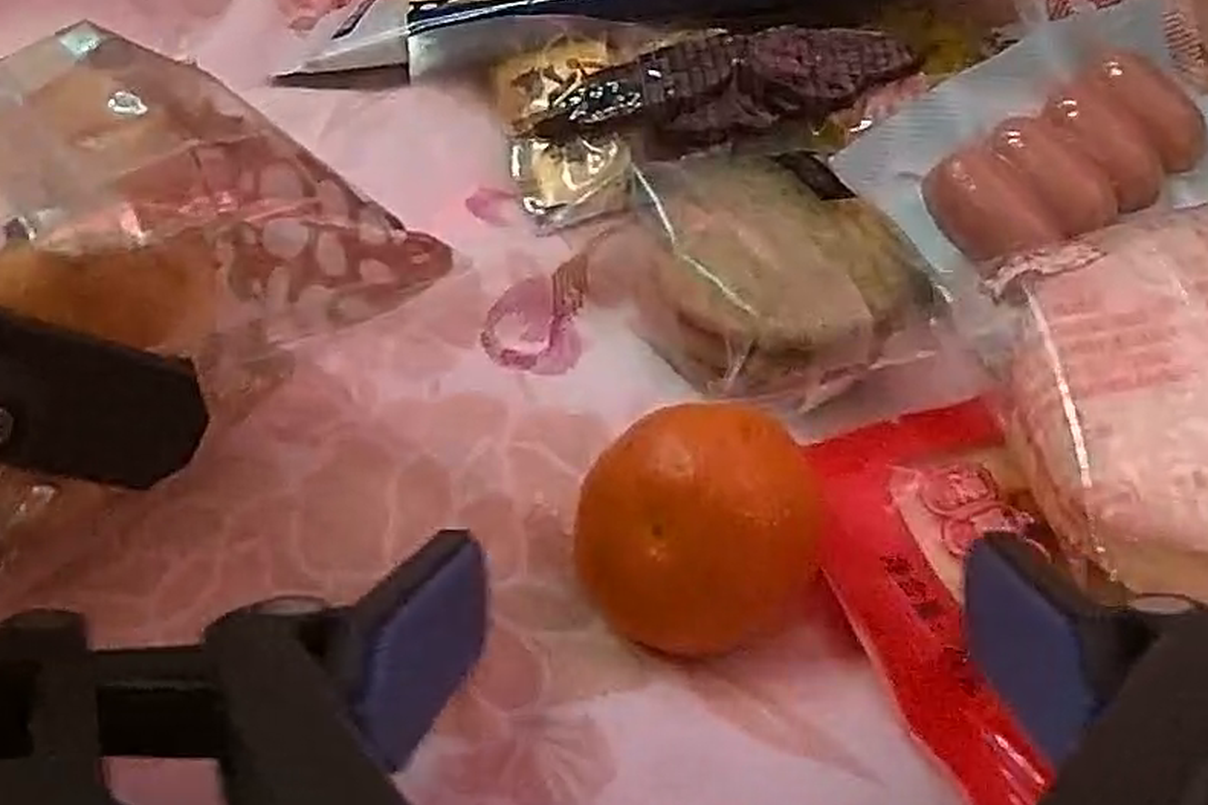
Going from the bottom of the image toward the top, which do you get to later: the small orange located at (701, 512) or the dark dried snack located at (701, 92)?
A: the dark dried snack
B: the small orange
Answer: A
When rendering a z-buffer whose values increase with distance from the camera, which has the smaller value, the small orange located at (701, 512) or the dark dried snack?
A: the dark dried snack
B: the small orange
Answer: B
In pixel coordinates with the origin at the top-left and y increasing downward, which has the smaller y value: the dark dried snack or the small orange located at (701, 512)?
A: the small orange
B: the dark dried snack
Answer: B
